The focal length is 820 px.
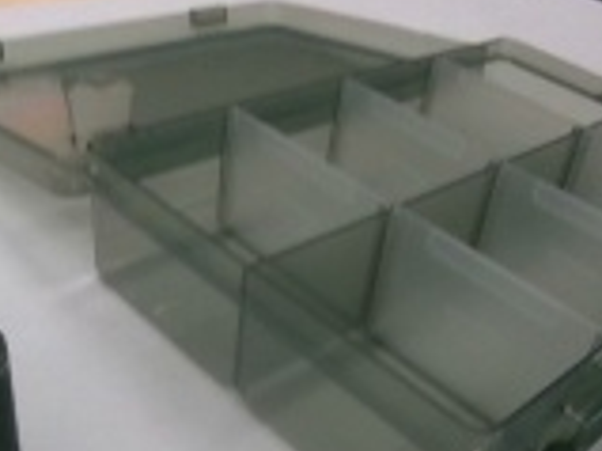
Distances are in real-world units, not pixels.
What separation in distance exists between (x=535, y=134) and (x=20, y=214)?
167 mm

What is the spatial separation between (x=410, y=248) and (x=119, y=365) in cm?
7.8

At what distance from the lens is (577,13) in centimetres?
53.6

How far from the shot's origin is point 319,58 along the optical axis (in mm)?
385

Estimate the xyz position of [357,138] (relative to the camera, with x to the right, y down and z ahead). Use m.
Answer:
(0.018, -0.027, 0.269)

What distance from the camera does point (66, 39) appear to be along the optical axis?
1.159ft

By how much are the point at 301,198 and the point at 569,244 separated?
7.5 cm

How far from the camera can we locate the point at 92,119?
309 millimetres

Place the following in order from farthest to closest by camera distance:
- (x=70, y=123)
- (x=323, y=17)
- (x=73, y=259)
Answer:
(x=323, y=17), (x=70, y=123), (x=73, y=259)

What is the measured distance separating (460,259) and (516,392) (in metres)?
0.034

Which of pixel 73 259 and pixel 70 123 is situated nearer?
pixel 73 259

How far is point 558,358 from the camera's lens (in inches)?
7.06

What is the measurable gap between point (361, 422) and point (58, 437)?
69mm

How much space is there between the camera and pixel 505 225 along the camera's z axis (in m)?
0.236

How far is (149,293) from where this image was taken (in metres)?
0.211

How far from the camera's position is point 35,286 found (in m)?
0.225

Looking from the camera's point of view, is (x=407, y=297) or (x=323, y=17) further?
(x=323, y=17)

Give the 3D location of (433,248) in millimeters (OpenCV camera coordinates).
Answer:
(32, 6, 197)

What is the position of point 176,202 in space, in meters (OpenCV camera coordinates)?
(-0.036, -0.006, 0.241)

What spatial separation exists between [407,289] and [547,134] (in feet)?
0.321

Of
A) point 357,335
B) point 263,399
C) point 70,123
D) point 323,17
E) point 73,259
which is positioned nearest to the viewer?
point 263,399

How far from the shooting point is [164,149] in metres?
0.230
